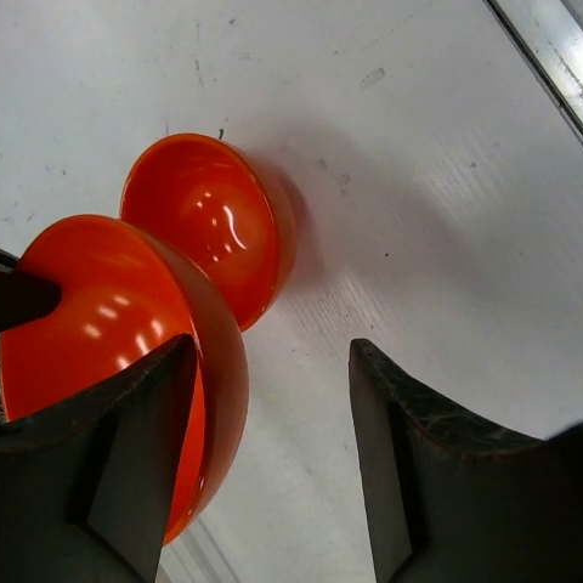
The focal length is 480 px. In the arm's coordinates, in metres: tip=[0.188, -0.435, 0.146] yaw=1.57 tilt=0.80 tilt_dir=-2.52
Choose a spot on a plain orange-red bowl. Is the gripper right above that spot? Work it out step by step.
Plain orange-red bowl: at (216, 203)
Spot straight below the gripper: (404, 273)
Offset right in the picture ~ -0.103 m
Offset up in the picture ~ 0.035 m
Picture right, in the arm's axes = (cos(yaw), sin(yaw)) = (cos(1.57), sin(1.57)) = (0.001, 1.000)
Picture up, in the arm's axes = (-sin(yaw), cos(yaw)) = (-1.000, 0.001)
Move = offset right * picture right + offset up * picture up = -0.103 * (0.001, 1.000) + 0.035 * (-1.000, 0.001) = (-0.035, -0.103) m
New position = tip + move = (0.188, -0.435) + (-0.035, -0.103) = (0.153, -0.538) m
Length of the move = sqrt((-0.035)**2 + (-0.103)**2) = 0.109 m
Lined up (within 0.02 m)? 0.109 >= 0.02, so no
